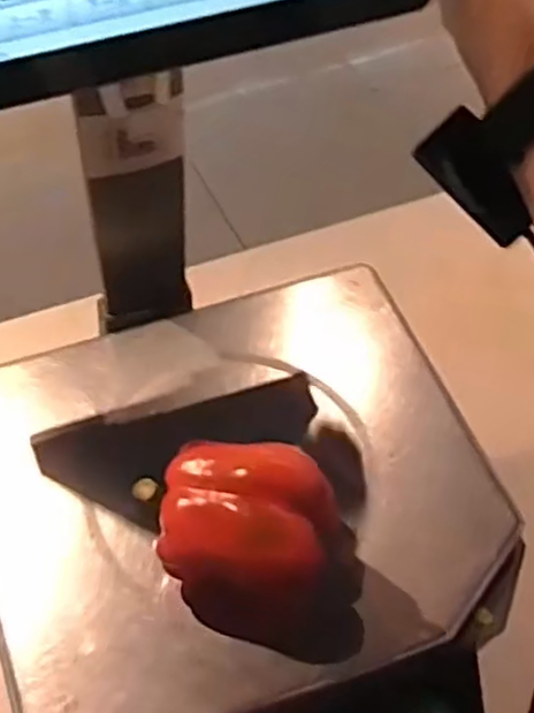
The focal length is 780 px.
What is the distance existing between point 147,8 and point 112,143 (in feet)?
0.356

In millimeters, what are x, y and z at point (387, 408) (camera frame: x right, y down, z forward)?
(88, 39, 583)

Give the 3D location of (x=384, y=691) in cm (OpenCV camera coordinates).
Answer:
(7.5, 21.6, 49.6)

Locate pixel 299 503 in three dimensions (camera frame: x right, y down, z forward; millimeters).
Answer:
(18, 86, 449)

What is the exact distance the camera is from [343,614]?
1.563ft

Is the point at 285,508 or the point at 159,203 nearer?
the point at 285,508

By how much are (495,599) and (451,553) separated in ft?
0.140

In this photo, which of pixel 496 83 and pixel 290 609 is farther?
pixel 290 609

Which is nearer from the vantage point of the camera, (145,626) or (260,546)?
(260,546)

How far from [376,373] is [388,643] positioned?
0.202 metres

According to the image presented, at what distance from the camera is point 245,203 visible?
208.2 centimetres

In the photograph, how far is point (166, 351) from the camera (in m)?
0.585

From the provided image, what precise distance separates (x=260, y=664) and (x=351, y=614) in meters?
0.064

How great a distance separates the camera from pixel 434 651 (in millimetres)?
504

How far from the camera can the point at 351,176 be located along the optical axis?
2.008m

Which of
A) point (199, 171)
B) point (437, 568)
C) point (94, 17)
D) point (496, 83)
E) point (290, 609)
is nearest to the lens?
point (496, 83)

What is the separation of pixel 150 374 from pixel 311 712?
0.257 metres

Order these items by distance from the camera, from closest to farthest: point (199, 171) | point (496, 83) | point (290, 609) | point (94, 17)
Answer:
1. point (496, 83)
2. point (94, 17)
3. point (290, 609)
4. point (199, 171)

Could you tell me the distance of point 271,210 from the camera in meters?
2.047

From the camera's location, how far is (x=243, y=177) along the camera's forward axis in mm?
2096

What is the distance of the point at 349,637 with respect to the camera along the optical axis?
475 mm

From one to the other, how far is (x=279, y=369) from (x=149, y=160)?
17.4cm

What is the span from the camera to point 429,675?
19.99 inches
